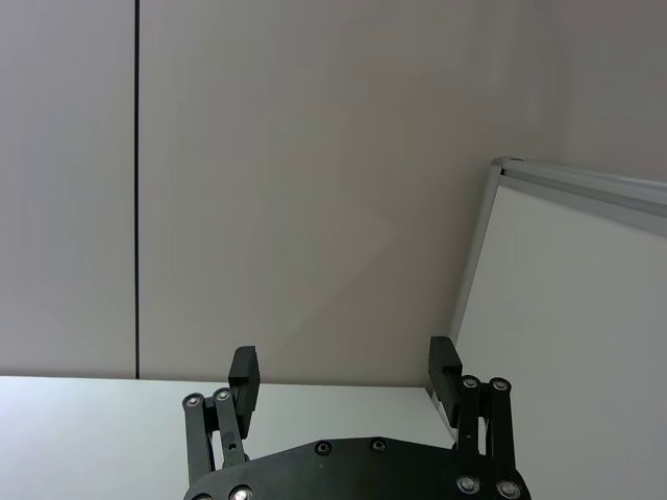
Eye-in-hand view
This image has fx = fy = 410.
- estimated depth of the point at (619, 470): 30.4 centimeters
- the point at (486, 42) observed depth: 47.6 centimeters
- line length the point at (493, 29) to the point at (619, 470): 45.4 centimeters
- farther from camera (the point at (493, 29) vs the point at (55, 372)): The point at (55, 372)
- the point at (451, 127) camera depth: 50.5 centimeters
- distance from camera to the point at (472, 109): 50.1 centimeters
- measured distance the point at (486, 42) to the point at (472, 109): 7.6 centimeters
